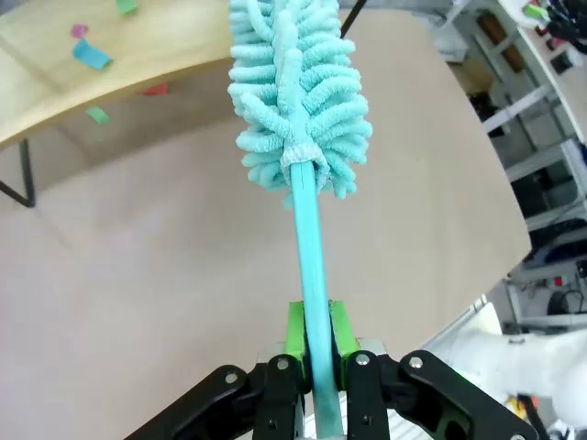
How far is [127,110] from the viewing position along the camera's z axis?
40.6 centimetres

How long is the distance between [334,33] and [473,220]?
51.7 centimetres

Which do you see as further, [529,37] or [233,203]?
[529,37]

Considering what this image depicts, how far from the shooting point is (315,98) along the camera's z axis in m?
0.127

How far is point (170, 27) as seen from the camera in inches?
10.88

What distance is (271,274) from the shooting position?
419 millimetres

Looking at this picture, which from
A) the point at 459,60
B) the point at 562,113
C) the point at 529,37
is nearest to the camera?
the point at 529,37

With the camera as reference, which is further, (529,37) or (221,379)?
(529,37)

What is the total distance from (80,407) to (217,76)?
49.8 centimetres

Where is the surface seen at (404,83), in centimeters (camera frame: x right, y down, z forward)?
(20.1, -26.7, 56.7)

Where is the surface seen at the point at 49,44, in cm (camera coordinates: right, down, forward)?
(-25.4, -18.6, 23.4)

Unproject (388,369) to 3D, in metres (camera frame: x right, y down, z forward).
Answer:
(0.030, 0.048, 0.101)

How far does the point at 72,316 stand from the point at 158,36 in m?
0.333

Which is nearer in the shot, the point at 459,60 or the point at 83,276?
the point at 83,276

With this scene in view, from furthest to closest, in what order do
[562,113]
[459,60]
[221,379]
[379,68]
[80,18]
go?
[562,113] > [459,60] > [379,68] > [80,18] > [221,379]

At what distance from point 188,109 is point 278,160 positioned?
1.166 feet

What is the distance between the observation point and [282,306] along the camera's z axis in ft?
1.359

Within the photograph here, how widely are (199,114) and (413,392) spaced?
43.9cm

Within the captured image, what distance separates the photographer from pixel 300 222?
0.127 m

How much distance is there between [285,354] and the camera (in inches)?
4.20

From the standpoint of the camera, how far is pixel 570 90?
1096 millimetres

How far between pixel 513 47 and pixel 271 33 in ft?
10.801

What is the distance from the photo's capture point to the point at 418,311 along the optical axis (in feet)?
1.548
